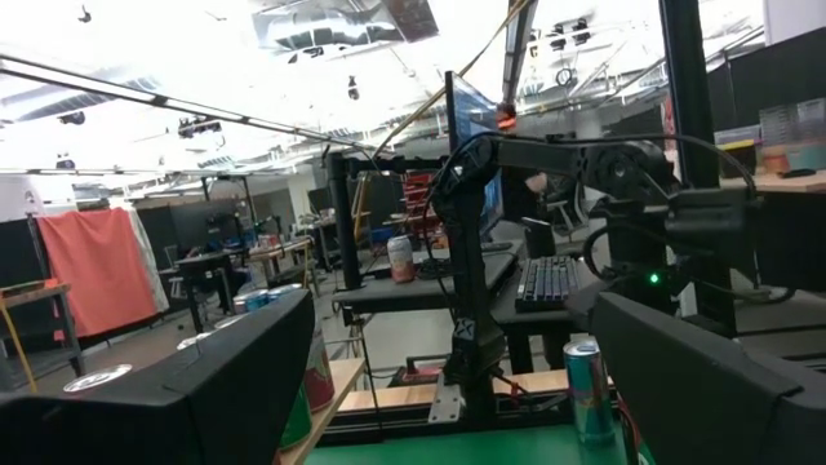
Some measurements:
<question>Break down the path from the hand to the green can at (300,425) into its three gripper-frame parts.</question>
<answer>The move is 13.7 cm left, 28.8 cm down and 25.4 cm forward.</answer>
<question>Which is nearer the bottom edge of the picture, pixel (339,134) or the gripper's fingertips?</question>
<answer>The gripper's fingertips are nearer the bottom of the picture than pixel (339,134).</answer>
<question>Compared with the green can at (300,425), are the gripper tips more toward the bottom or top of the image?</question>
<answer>The gripper tips are closer to the top edge than the green can at (300,425).</answer>
